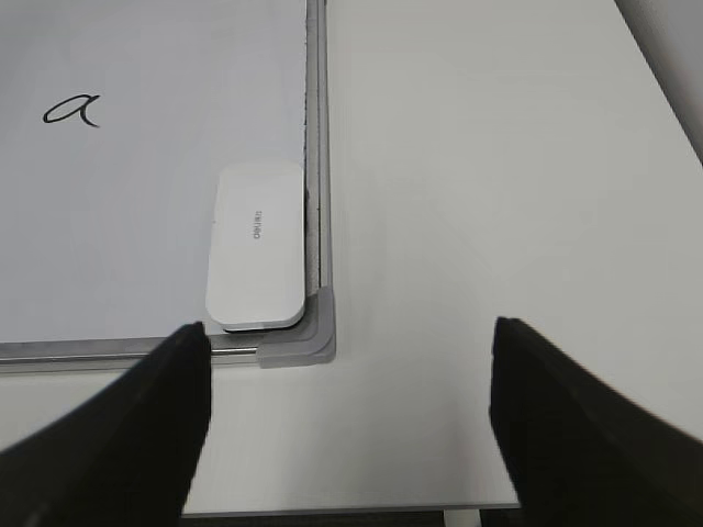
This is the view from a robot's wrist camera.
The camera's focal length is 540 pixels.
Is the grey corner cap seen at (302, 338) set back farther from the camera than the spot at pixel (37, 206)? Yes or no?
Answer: No.
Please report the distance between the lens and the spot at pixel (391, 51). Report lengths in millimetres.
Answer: From where the picture was taken, the spot at pixel (391, 51) is about 523 millimeters away.
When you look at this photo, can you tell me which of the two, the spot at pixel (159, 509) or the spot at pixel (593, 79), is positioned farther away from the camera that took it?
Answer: For the spot at pixel (159, 509) versus the spot at pixel (593, 79), the deeper object is the spot at pixel (593, 79).
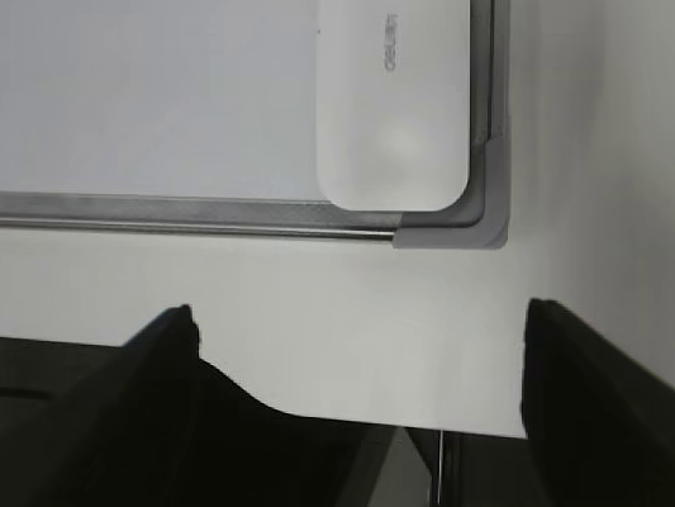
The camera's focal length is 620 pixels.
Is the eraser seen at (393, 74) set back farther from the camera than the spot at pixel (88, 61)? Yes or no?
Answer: No.
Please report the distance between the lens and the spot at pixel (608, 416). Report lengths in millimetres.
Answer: From where the picture was taken, the spot at pixel (608, 416) is about 86 millimeters away.
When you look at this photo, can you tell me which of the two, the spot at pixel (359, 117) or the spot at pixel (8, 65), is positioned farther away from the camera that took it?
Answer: For the spot at pixel (359, 117) versus the spot at pixel (8, 65), the deeper object is the spot at pixel (8, 65).
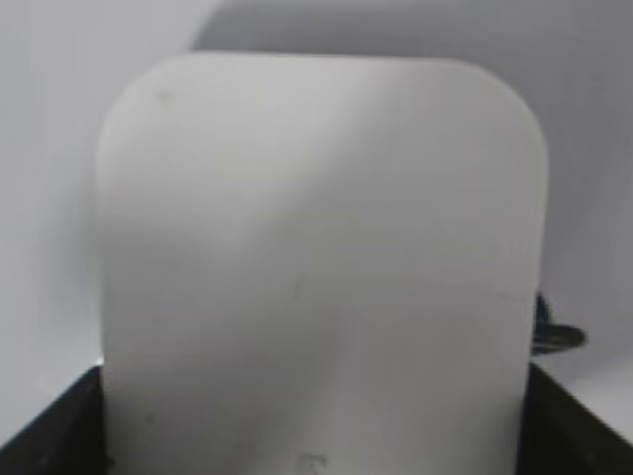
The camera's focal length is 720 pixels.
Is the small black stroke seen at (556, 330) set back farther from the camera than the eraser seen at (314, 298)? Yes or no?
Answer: Yes.
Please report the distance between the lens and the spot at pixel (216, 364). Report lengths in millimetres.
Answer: From where the picture was taken, the spot at pixel (216, 364) is about 97 millimeters away.
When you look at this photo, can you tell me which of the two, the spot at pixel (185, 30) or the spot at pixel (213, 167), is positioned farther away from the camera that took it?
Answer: For the spot at pixel (185, 30) versus the spot at pixel (213, 167), the deeper object is the spot at pixel (185, 30).
